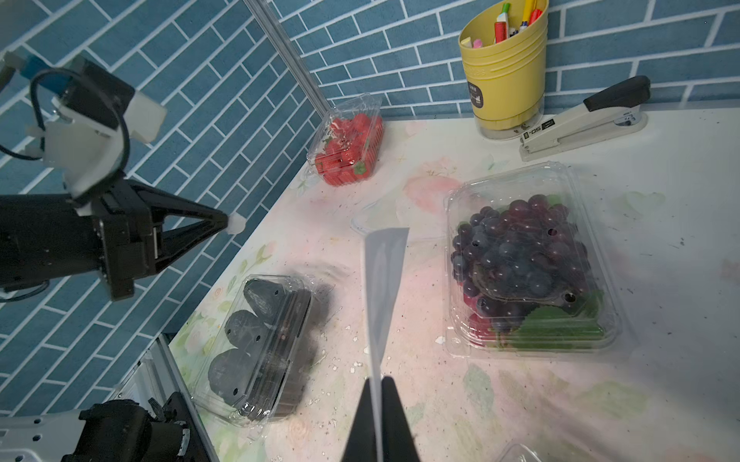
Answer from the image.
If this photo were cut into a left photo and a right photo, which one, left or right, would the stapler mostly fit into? right
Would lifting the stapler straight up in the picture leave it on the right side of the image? yes
